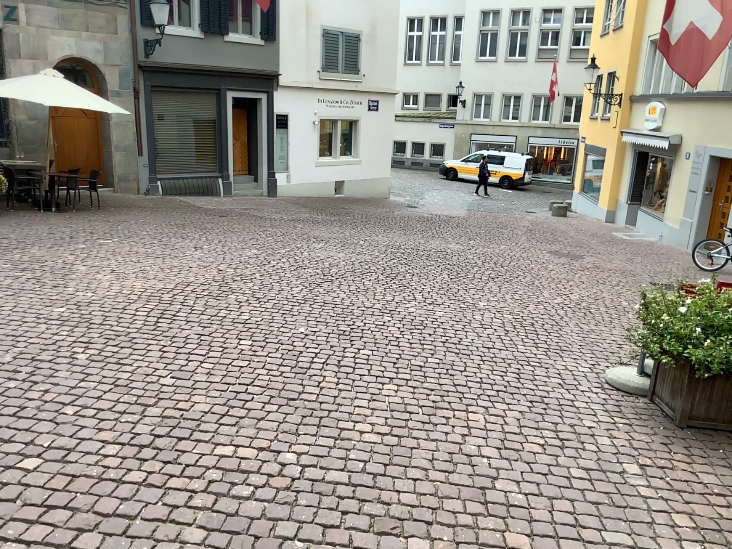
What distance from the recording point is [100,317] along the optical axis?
16.2ft

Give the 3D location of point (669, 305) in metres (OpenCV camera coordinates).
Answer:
(2.01, 0.20, 3.97)

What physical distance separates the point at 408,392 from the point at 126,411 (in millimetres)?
1716

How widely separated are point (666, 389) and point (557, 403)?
0.75m

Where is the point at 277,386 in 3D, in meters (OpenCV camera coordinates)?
(-0.52, 0.70, 3.85)

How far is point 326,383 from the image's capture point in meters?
3.97

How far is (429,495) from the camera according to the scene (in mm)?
2734

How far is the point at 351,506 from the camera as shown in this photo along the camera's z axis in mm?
2592

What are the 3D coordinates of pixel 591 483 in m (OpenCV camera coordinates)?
(1.13, 1.02, 2.97)

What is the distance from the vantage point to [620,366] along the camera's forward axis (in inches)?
190

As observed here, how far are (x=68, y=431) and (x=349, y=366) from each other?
190 centimetres

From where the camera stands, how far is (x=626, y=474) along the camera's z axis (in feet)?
10.2

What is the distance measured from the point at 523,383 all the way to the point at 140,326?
2.94 meters

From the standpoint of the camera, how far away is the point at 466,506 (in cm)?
267

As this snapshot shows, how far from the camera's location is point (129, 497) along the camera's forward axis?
2.51 m

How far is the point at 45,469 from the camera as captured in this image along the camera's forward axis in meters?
2.66

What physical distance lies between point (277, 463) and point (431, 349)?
2.25m
